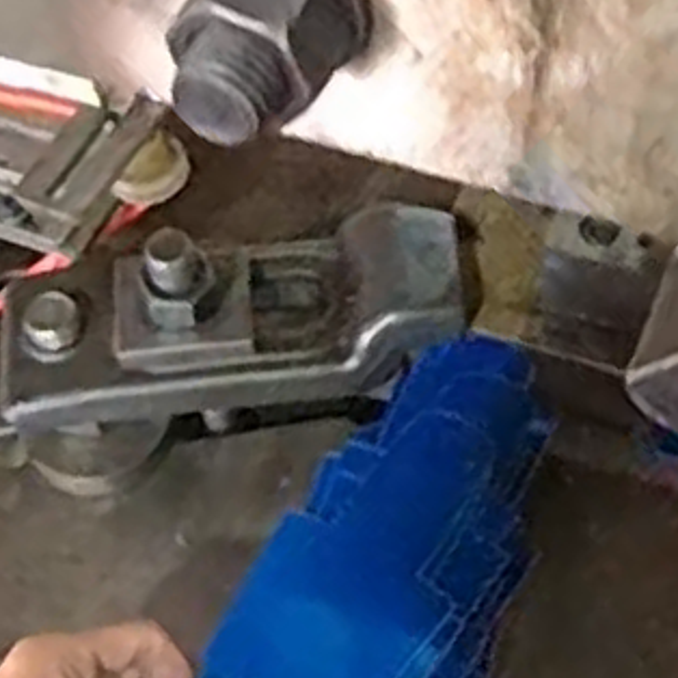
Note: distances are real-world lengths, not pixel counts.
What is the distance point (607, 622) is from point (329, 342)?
6.76 inches

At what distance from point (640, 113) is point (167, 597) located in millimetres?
354

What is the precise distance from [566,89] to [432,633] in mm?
231

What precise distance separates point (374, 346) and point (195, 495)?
0.125m

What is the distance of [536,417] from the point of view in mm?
519

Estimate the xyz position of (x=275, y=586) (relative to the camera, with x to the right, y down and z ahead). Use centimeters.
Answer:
(-2.4, 9.3, 48.0)

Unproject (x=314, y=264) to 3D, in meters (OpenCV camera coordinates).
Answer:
(-0.010, -0.032, 0.571)

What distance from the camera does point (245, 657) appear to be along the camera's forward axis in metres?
0.465

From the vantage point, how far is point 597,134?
31.3 centimetres

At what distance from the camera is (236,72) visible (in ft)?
0.977

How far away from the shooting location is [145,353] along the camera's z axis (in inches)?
21.40

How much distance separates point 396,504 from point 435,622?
0.167 ft

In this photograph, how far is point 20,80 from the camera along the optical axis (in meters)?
0.493

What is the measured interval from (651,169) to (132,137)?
0.742 ft

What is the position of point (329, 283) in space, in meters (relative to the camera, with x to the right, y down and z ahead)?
(-0.004, -0.023, 0.569)

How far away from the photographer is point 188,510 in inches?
23.67

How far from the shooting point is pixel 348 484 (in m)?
0.504

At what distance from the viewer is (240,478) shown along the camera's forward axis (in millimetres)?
605
